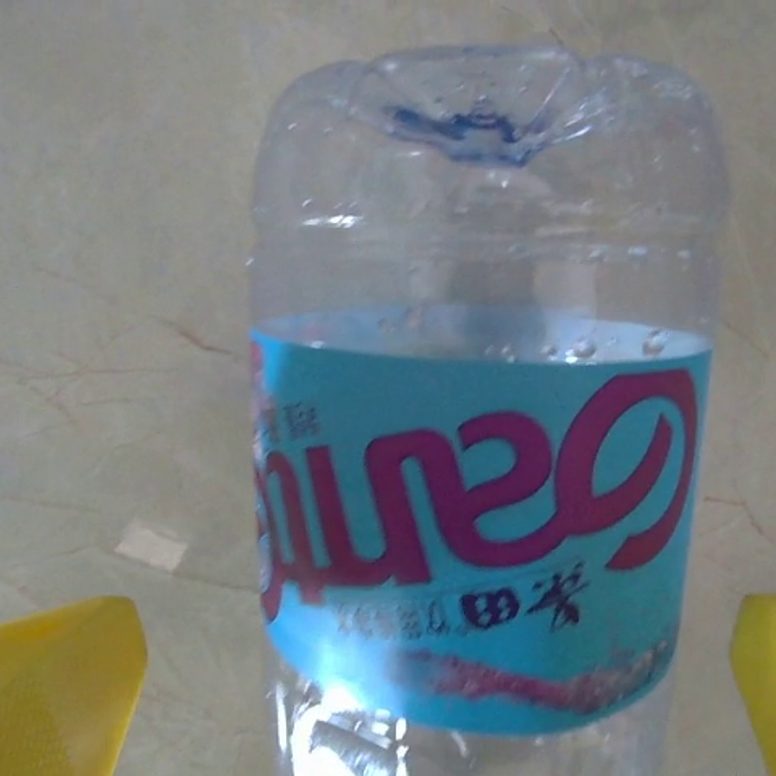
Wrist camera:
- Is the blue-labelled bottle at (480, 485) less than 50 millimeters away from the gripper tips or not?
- yes
